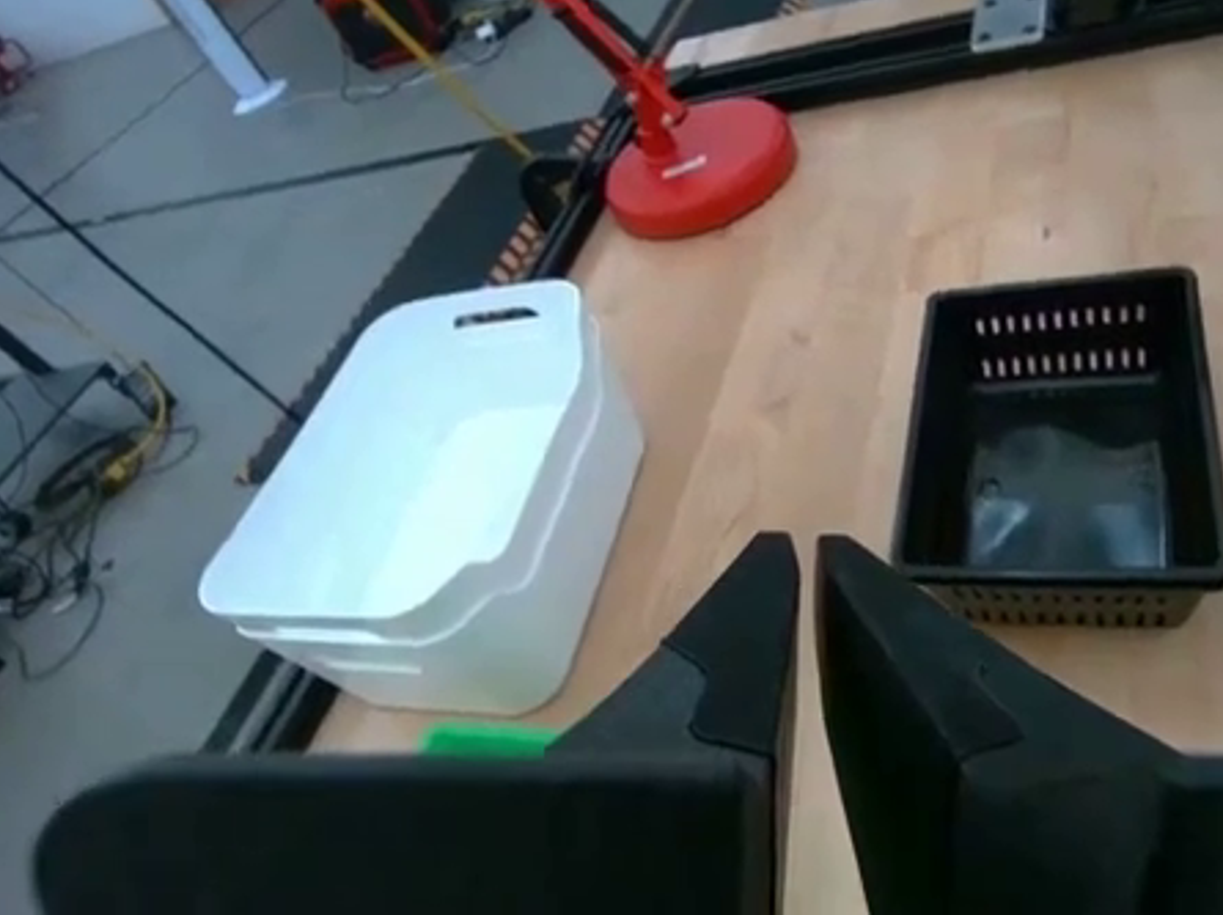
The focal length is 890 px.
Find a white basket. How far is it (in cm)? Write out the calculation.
Position in the image: (344, 575)
Edges: (315, 410), (603, 565)
Size in pixels = √((603 - 315)² + (565 - 410)²) = 327 px
Physical size ≈ 17.0 cm
Distance = focal length × physical size / size in pixels = 890 × 17.0 / 327 = 46.3 cm
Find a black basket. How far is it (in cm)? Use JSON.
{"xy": [1064, 361], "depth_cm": 41.8}
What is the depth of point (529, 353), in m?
0.497
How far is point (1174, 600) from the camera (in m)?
0.308
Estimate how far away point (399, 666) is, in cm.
37.8
